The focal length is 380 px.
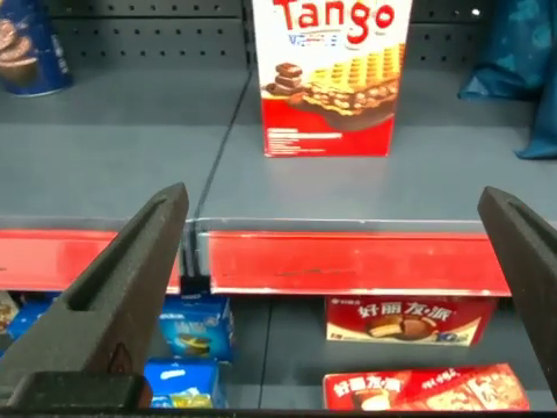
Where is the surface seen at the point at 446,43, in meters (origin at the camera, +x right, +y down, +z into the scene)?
(0.205, -0.202, 0.444)

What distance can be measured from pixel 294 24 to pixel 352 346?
0.522 m

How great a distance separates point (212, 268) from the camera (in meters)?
0.251

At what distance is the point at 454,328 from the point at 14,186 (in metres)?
0.594

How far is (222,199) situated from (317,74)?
113 mm

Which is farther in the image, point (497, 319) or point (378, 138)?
point (497, 319)

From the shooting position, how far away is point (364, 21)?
0.835 feet

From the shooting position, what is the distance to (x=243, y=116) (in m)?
0.372

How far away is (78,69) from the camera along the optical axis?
19.44 inches

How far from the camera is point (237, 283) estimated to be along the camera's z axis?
25.1 centimetres

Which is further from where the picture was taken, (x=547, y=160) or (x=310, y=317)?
(x=310, y=317)

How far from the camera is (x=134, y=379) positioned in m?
0.065

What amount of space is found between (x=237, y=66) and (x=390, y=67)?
0.268m

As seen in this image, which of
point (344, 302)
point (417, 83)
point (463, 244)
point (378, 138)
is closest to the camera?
point (463, 244)

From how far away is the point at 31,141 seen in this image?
1.139 ft

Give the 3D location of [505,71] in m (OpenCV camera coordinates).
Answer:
(0.227, -0.138, 0.359)

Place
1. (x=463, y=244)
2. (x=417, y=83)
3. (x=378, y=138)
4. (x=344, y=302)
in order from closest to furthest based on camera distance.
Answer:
(x=463, y=244) → (x=378, y=138) → (x=417, y=83) → (x=344, y=302)

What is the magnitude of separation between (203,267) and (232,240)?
0.028m

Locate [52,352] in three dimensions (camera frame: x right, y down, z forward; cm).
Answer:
(-4.0, 2.6, 7.1)

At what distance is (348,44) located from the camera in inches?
10.38

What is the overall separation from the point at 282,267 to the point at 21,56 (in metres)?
0.359

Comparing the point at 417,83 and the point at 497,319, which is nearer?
the point at 417,83

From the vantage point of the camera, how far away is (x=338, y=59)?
269 mm
